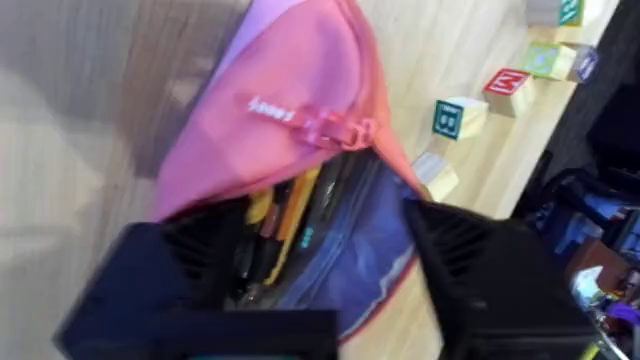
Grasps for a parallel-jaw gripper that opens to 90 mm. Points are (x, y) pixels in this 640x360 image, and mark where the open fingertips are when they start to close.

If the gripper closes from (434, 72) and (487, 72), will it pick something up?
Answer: No

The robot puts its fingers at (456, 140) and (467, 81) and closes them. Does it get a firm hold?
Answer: Yes

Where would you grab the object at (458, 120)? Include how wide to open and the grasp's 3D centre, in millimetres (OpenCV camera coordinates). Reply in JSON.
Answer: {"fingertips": [[434, 142], [467, 85]], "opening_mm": 56, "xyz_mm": [111, -53, 322]}

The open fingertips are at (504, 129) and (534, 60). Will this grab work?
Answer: No

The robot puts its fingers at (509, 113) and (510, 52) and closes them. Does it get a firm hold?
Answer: Yes

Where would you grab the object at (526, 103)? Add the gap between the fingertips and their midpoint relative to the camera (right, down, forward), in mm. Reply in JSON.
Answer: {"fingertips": [[487, 126], [515, 53]], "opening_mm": 70, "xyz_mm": [167, -79, 346]}

